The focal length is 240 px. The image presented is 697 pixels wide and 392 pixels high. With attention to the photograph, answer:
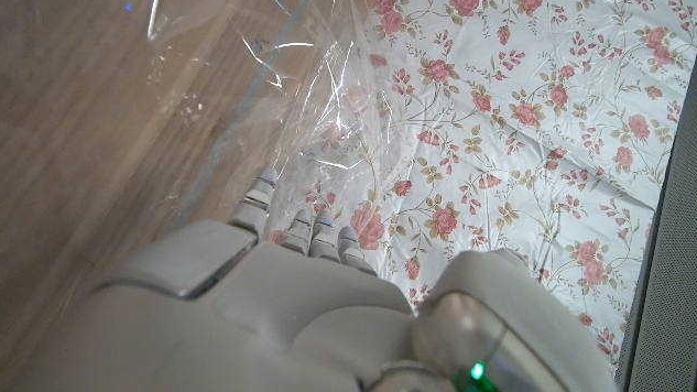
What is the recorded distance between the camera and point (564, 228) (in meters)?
0.569

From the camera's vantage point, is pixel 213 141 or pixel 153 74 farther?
pixel 213 141

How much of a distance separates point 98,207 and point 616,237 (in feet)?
2.987

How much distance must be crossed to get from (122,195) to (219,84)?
0.347 feet

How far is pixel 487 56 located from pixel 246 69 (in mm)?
610

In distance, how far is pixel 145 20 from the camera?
0.449 feet

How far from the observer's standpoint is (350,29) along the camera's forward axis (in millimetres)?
504

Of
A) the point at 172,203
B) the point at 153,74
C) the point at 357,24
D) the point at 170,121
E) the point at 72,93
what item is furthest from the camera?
the point at 357,24

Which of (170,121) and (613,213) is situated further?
(613,213)

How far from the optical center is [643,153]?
60.9cm

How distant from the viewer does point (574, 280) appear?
555 millimetres

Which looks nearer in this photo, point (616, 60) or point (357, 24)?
point (357, 24)

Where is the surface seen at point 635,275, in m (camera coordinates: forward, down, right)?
(0.569, 0.178, 0.691)

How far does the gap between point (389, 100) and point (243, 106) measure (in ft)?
1.289

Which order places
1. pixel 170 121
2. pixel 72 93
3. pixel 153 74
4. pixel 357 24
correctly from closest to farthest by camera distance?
pixel 72 93, pixel 153 74, pixel 170 121, pixel 357 24

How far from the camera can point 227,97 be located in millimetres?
227

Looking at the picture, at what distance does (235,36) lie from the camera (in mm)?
206

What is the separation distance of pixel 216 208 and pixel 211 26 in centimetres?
16.8

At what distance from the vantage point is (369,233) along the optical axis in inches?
20.93

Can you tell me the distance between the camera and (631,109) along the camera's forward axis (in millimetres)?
621

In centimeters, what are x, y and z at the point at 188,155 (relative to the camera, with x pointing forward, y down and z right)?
(21.0, -3.1, -13.4)

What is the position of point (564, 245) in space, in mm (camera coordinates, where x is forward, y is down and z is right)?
(562, 107, 509)

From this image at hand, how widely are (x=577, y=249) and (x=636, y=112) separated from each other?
1.236ft
